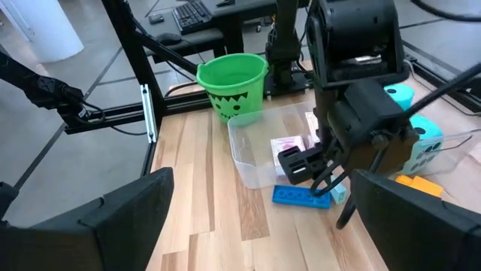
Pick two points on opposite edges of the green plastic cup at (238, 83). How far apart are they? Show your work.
Physical size ~ 13.3 cm
Endpoints: (208, 94), (265, 75)
Apparent size = sqrt((265 - 208)**2 + (94 - 75)**2) = 60 px
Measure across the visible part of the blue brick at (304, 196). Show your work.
Physical size ~ 9.8 cm
Endpoints: (273, 193), (329, 200)
Apparent size = sqrt((329 - 273)**2 + (200 - 193)**2) = 56 px
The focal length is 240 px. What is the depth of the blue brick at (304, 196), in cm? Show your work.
Distance from the camera = focal length * physical size / apparent size = 240 * 9.8 / 56 = 42.0 cm
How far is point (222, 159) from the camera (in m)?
0.542
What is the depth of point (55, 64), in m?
3.709
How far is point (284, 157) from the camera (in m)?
0.361
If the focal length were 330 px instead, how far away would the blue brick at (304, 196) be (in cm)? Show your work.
Distance from the camera = focal length * physical size / apparent size = 330 * 9.8 / 56 = 57.8 cm
